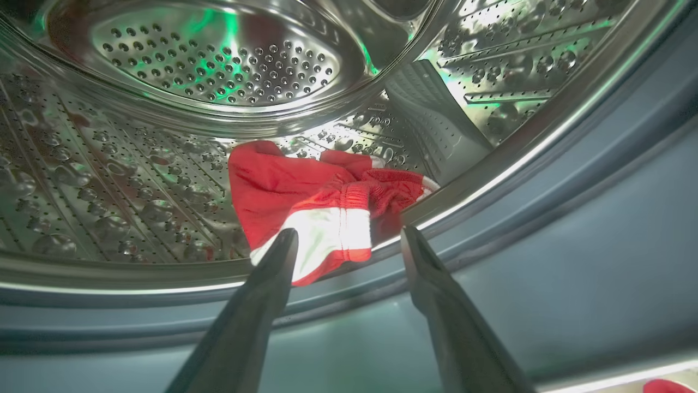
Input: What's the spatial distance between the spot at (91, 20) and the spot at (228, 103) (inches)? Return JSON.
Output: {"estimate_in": 6.1}
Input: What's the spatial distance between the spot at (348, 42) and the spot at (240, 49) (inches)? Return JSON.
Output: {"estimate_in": 5.2}
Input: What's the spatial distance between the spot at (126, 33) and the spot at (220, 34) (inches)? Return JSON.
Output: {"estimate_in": 3.7}
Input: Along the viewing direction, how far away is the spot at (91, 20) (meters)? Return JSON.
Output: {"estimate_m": 0.244}
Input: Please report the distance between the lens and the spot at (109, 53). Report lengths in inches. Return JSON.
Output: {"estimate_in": 10.8}
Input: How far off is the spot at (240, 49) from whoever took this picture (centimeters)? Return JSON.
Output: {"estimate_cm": 31.1}
